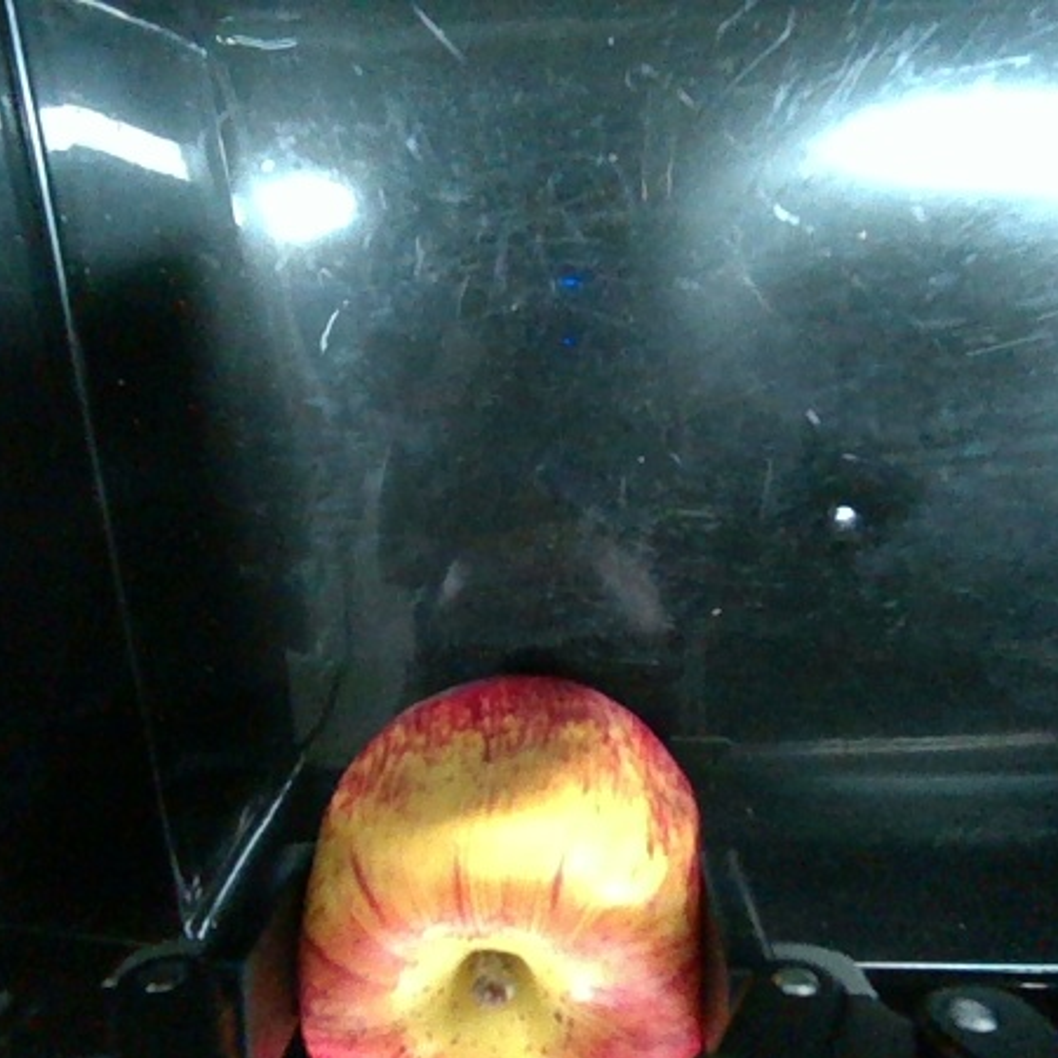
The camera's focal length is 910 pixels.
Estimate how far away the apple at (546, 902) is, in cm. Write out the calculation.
Real span ≈ 6.0 cm
Edge pixels: (306, 902), (704, 902)
Span in the image = 704 - 306 = 398 px
Depth = focal length × real span / span in the image = 910 × 6.0 / 398 = 13.7 cm
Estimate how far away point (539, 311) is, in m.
0.166
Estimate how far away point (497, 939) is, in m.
0.130
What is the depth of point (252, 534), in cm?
18.5
